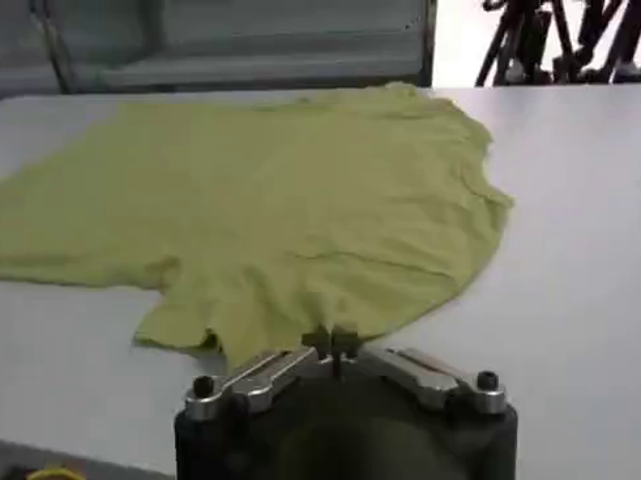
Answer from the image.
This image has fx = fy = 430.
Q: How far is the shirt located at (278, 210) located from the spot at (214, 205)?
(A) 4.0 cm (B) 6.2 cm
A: B
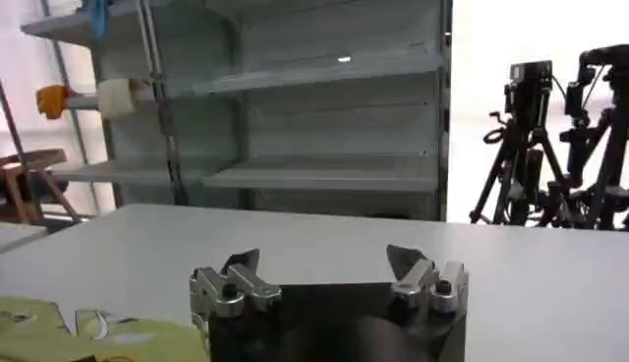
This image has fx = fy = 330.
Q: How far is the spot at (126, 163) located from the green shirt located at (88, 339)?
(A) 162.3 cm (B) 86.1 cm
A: A
